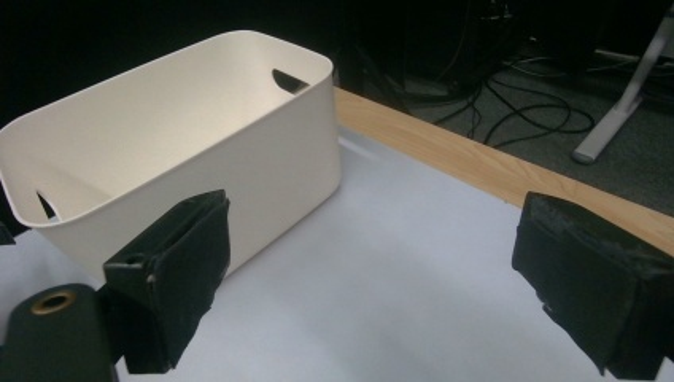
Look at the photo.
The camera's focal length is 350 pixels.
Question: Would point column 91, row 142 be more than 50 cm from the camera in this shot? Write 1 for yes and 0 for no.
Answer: 0

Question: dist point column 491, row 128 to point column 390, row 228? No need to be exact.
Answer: Approx. 129 cm.

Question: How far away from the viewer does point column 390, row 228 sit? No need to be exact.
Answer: Approx. 35 cm.

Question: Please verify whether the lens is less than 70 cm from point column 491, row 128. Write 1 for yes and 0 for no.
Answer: 0

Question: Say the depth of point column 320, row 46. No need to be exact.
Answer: Approx. 154 cm.

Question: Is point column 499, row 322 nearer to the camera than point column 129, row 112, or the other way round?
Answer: Point column 499, row 322.

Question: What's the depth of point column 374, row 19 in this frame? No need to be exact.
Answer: Approx. 139 cm.

